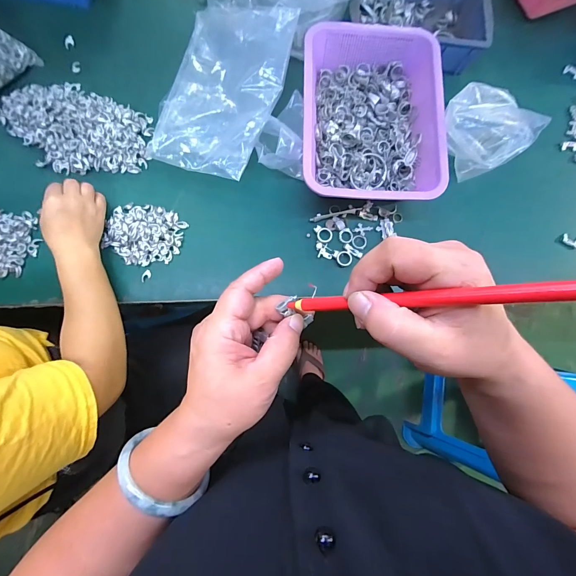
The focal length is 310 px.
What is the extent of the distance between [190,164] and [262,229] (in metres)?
0.15

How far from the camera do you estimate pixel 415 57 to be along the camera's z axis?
0.52 metres

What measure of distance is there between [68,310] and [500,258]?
0.70 m

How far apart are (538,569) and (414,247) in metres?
0.17

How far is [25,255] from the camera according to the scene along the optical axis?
49.1cm

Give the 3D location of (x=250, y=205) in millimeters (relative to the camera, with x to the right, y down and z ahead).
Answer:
(-66, -145, 532)

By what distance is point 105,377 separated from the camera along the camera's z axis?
0.41 m

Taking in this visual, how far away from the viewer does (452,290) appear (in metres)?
0.16

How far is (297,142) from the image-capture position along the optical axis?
47.5 cm

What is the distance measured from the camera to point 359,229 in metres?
0.53

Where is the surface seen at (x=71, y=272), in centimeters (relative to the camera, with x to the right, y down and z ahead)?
(-29.9, -2.2, 42.6)

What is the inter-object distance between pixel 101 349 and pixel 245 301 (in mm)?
310

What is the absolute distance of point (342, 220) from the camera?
20.69 inches

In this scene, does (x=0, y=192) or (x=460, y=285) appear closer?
(x=460, y=285)

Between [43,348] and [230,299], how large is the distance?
0.46 m

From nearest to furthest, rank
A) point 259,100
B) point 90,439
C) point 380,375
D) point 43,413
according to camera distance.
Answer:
point 43,413 → point 90,439 → point 259,100 → point 380,375

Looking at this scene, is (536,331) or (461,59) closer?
(461,59)

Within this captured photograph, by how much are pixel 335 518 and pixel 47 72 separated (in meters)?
0.77

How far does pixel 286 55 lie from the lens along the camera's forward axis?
489 millimetres

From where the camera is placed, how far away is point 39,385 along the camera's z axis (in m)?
0.35

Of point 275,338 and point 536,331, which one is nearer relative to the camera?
point 275,338

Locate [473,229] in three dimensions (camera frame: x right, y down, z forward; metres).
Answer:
(0.332, -0.105, 0.547)

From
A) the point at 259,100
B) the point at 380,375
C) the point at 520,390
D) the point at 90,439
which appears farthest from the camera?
the point at 380,375
